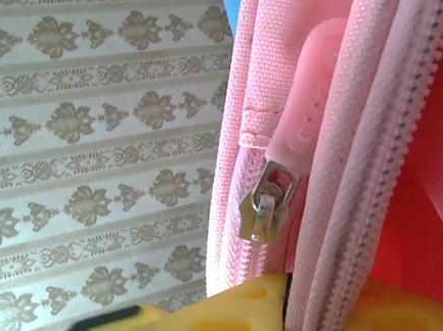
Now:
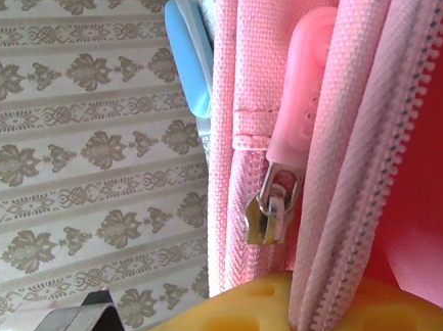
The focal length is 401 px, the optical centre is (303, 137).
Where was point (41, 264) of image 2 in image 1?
[98, 217]
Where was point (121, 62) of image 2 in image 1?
[171, 21]
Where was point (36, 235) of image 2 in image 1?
[93, 191]
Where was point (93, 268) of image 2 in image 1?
[146, 224]
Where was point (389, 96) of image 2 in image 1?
moved
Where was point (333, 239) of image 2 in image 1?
moved
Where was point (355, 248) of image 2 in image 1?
moved
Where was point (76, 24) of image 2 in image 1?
out of view
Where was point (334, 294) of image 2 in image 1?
moved
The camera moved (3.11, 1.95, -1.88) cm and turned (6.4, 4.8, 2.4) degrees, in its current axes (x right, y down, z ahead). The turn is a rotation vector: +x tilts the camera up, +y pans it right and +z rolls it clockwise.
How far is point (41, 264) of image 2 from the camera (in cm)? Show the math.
In image 1: (98, 217)
Lens distortion: too large to triangulate
Estimated depth ≈ 64.1 cm
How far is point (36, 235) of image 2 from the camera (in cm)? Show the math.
In image 1: (93, 191)
Lens distortion: too large to triangulate
Estimated depth ≈ 64.2 cm
